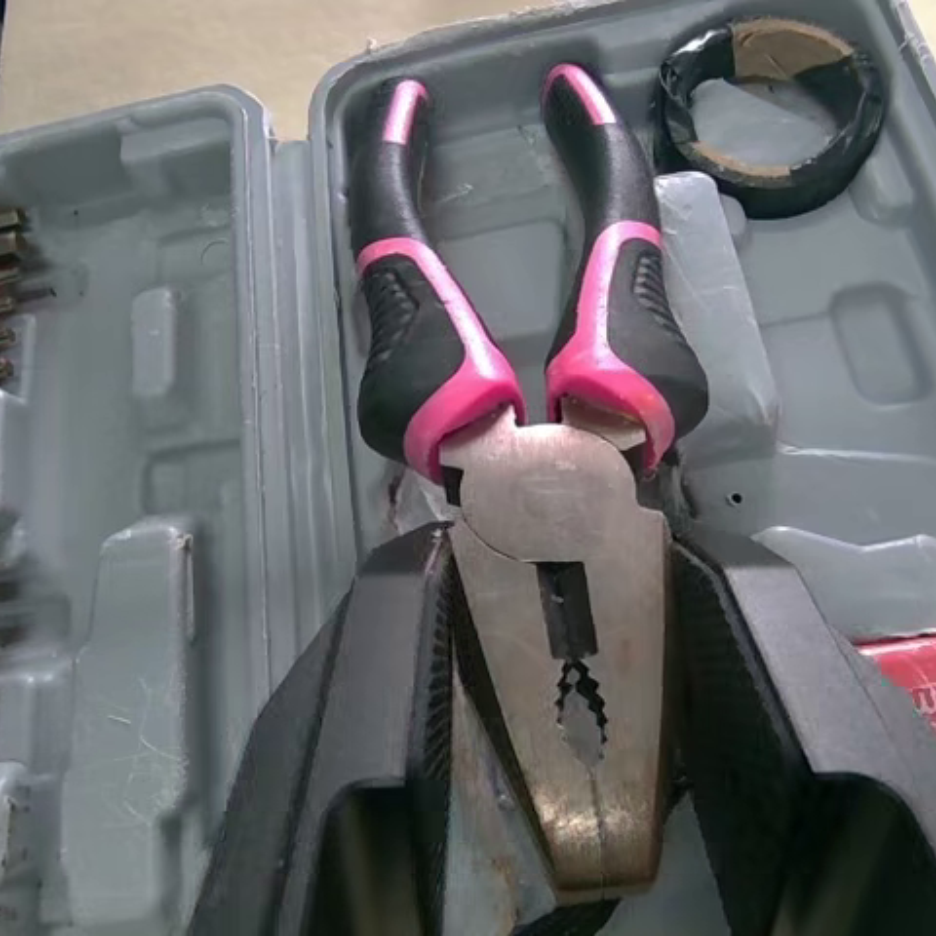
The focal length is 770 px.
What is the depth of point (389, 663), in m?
0.068
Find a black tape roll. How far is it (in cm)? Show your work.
Position in the image: (769, 47)
Opposite edges: (662, 117), (882, 117)
Size in pixels = 882 - 662 = 220 px
Real size: about 4.1 cm
Distance = focal length * real size / size in pixels = 770 * 4.1 / 220 = 14.3 cm
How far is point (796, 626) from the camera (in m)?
0.069
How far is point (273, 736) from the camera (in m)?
0.063
